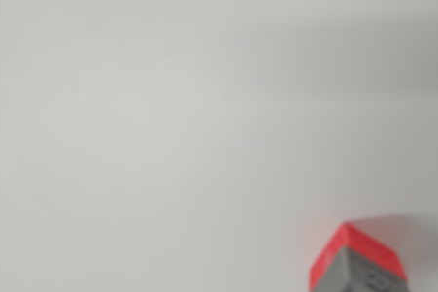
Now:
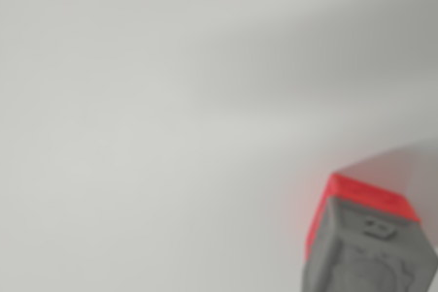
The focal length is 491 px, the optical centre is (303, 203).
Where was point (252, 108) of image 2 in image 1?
[292, 157]
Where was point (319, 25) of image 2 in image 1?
[361, 107]
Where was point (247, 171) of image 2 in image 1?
[275, 205]
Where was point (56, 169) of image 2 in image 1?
[118, 168]
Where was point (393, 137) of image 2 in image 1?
[399, 205]
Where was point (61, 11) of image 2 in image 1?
[158, 46]
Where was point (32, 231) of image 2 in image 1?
[83, 213]
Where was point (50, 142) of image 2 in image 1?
[120, 146]
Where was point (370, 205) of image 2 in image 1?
[371, 258]
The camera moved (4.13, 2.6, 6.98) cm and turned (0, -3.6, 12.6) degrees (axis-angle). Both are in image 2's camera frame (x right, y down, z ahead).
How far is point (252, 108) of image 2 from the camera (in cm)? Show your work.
Match in image 1: (292, 157)
Lens distortion: small
Without the rotation = (292, 157) rotated by (0, 3.6, -12.6) degrees = (313, 157)
Disparity in x = 313 - 252 = 61 px
Pixels from centre = 313 - 303 = 10 px
Depth = (focal length · move right - pixels from centre · move ahead) / disparity = (491 · 4.13 - 10 · 6.98) / 61 = (2027.83 - 69.8) / 61 = 1958.03 / 61 = 32.1 cm
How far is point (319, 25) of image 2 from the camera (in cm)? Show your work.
Match in image 1: (361, 107)
Lens distortion: small
Without the rotation = (361, 107) rotated by (0, 3.6, -12.6) degrees = (370, 92)
Disparity in y = 92 - 25 = 67 px
Pixels from centre = 92 - 203 = -111 px
Depth = (focal length · move down - pixels from centre · move ahead) / disparity = (491 · 2.6 - (-111) · 6.98) / 67 = (1276.6 - (-774.78)) / 67 = 2051.38 / 67 = 30.6 cm
